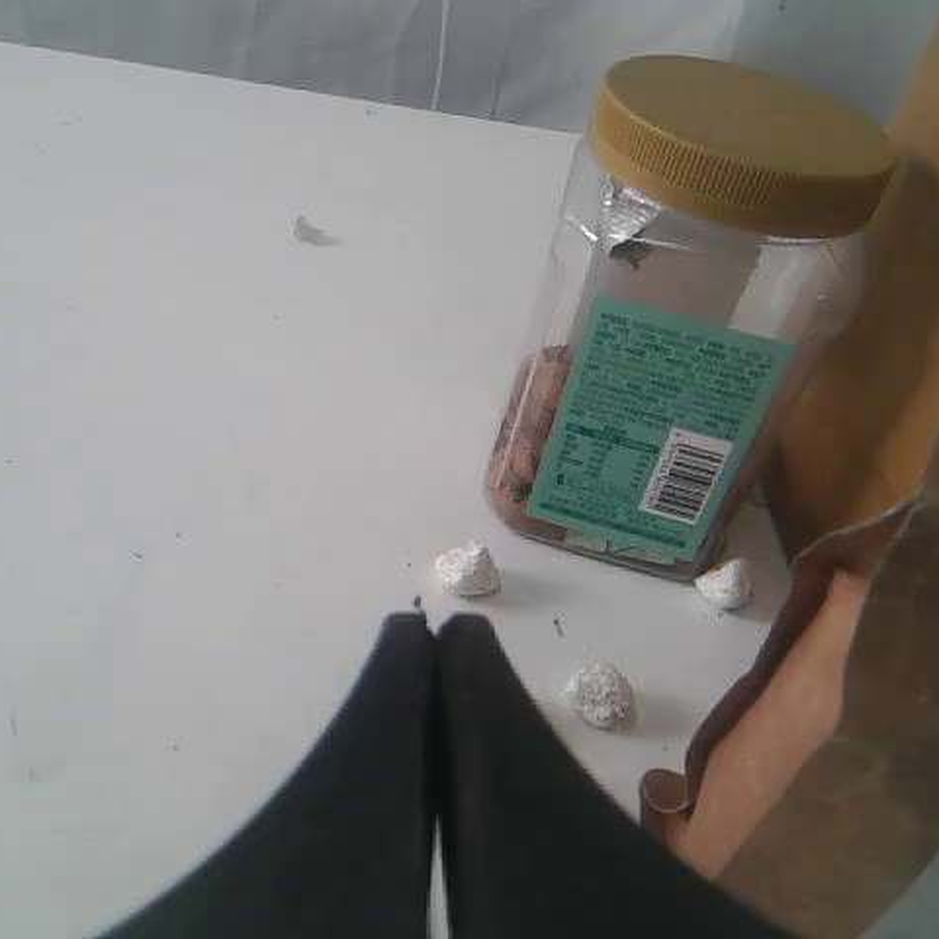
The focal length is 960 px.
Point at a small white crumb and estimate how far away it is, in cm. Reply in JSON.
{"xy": [468, 572], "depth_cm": 31.9}
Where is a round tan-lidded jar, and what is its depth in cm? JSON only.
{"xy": [724, 186], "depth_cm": 26.3}
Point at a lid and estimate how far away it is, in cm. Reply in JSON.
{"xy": [732, 145], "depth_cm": 26.5}
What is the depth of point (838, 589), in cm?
20.0
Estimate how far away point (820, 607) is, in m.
0.206
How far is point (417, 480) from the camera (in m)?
0.371
